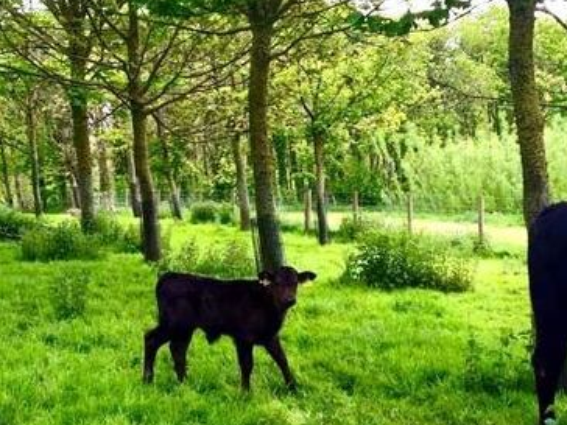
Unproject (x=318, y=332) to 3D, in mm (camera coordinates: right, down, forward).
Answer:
(421, 1456, 8859)

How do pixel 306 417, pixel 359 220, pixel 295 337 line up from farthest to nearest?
1. pixel 359 220
2. pixel 295 337
3. pixel 306 417

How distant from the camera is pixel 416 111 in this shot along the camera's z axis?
2555 cm

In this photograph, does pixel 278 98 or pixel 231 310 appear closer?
pixel 231 310

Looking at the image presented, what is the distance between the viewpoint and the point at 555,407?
20.8 ft

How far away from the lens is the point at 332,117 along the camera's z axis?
1776 centimetres

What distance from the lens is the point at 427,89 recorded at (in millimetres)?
23086

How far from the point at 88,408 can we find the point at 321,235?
41.1ft

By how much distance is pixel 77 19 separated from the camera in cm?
1325

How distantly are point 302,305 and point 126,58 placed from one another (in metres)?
6.04

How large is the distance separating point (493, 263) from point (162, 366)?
9758mm

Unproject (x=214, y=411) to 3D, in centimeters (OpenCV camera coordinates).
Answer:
(-57, 164, 598)

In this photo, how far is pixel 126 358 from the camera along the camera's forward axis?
7.48m

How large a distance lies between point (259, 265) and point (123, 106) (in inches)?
204

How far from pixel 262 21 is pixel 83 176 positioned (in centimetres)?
826

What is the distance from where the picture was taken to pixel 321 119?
1781 cm

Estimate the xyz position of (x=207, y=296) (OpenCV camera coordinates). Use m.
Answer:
(-0.70, 0.78, 6.72)

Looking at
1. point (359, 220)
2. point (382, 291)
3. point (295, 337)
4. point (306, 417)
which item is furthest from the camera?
point (359, 220)

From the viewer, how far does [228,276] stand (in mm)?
11445

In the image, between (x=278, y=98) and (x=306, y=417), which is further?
(x=278, y=98)

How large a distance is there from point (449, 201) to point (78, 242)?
49.9 ft

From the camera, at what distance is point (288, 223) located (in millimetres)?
24331

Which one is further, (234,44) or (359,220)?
(359,220)
